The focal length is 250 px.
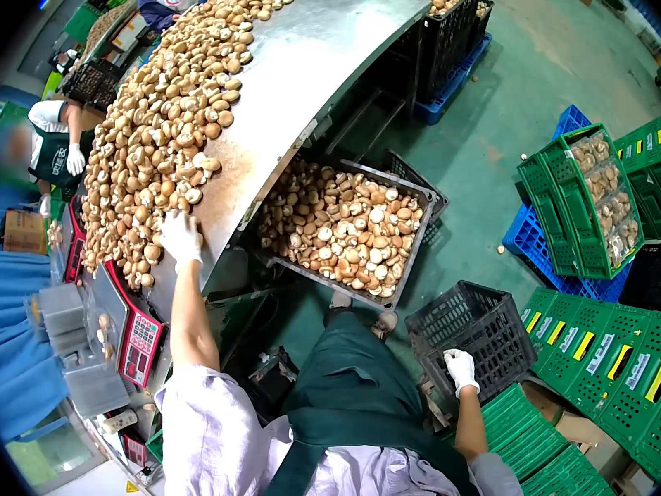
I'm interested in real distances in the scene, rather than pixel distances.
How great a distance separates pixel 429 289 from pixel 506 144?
3.041 ft

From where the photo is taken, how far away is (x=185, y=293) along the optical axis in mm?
394

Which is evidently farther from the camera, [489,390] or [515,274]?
[515,274]

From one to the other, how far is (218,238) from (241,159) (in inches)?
7.50

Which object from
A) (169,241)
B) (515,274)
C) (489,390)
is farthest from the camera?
(515,274)

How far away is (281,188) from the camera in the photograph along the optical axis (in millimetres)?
867

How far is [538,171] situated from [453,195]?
47.2cm

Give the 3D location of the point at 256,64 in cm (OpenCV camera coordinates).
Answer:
(-21.6, -52.1, 56.2)

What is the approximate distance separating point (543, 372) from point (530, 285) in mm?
534

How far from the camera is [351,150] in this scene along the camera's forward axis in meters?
1.16

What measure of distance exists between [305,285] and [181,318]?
36.98 inches

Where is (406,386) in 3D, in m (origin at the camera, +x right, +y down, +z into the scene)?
(0.188, 0.348, 0.552)

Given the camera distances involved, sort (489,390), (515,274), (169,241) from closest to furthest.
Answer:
(169,241), (489,390), (515,274)

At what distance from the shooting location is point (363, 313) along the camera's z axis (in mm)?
1237

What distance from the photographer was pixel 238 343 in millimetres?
1281

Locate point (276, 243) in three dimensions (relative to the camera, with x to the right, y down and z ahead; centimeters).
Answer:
(-17.8, -1.5, 83.4)

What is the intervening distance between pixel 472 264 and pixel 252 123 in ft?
3.88

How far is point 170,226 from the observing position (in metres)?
0.49

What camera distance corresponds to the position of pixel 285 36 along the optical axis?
21.49 inches

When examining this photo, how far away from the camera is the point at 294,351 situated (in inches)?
52.14

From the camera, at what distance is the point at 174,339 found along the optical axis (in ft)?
1.03

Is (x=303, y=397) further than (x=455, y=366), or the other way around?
(x=455, y=366)
